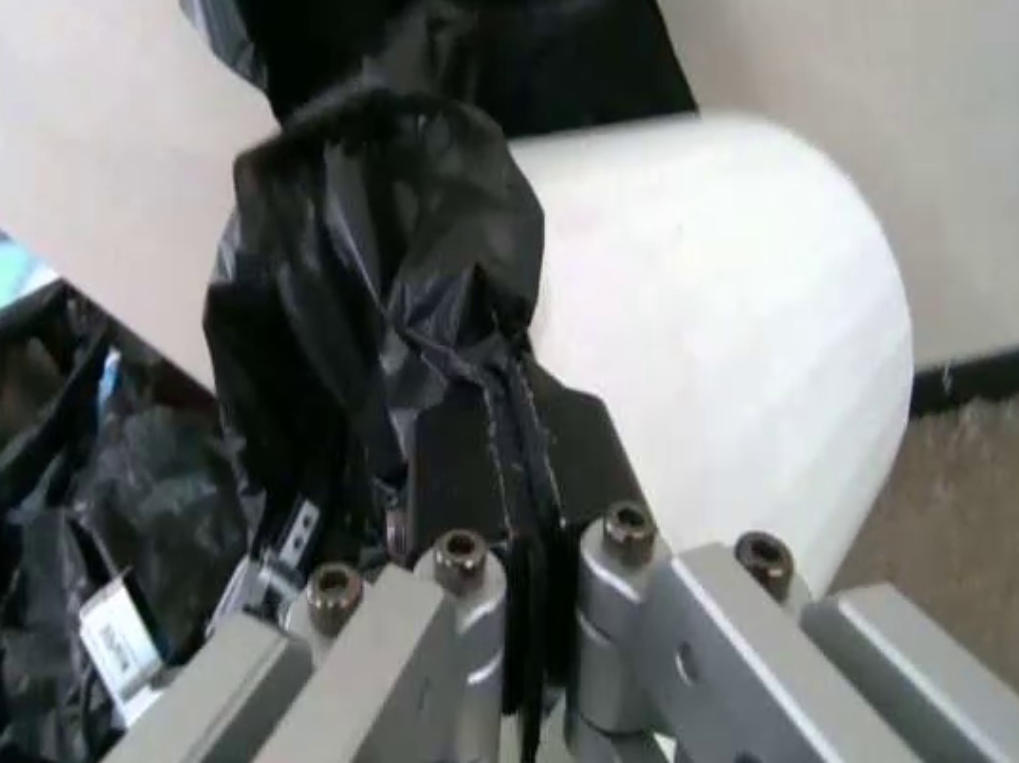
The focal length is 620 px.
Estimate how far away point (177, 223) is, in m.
0.630
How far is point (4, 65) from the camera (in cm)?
52.8
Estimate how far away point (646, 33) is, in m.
0.316
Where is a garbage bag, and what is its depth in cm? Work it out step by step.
Position in the image: (300, 35)
Endpoints: (217, 28), (665, 28)
Apparent size = 665 − 217 = 448 px
True size ≈ 24.0 cm
Depth = focal length × true size ÷ apparent size = 620 × 24.0 ÷ 448 = 33.2 cm
